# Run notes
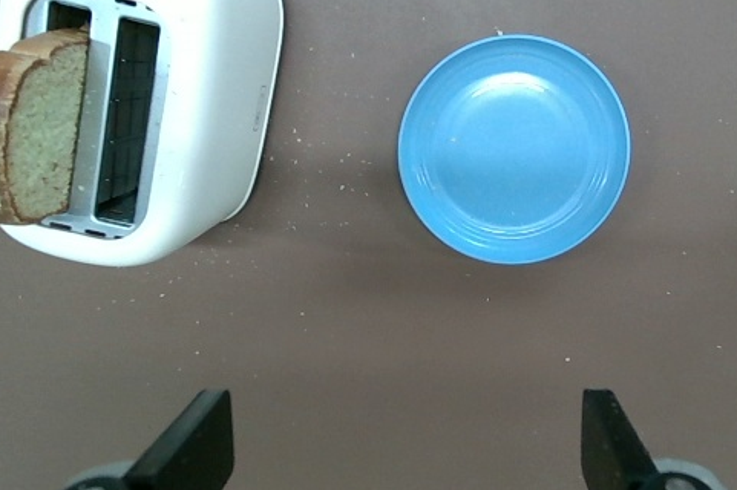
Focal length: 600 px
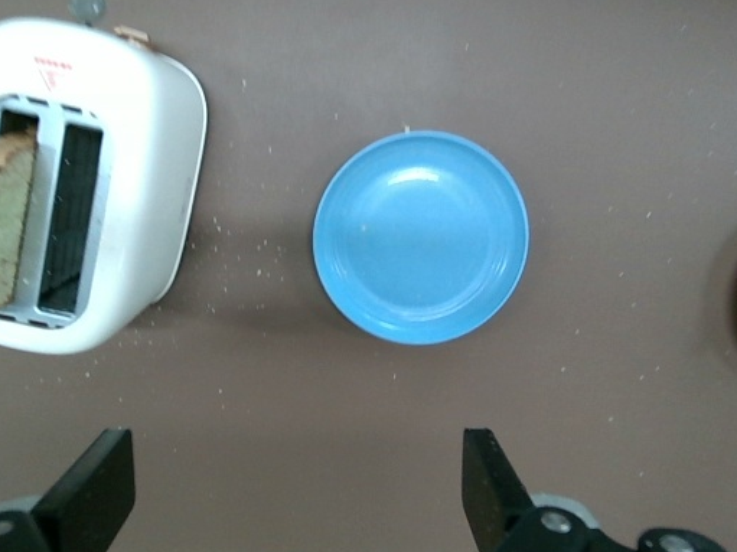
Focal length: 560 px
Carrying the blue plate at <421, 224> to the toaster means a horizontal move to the left in the frame.
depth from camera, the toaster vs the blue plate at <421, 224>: closer
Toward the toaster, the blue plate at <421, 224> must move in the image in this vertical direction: up.
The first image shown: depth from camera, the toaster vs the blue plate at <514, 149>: closer
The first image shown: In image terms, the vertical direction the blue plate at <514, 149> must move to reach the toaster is up.
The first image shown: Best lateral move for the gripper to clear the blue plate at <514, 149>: left.
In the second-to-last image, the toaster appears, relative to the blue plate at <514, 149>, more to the left.
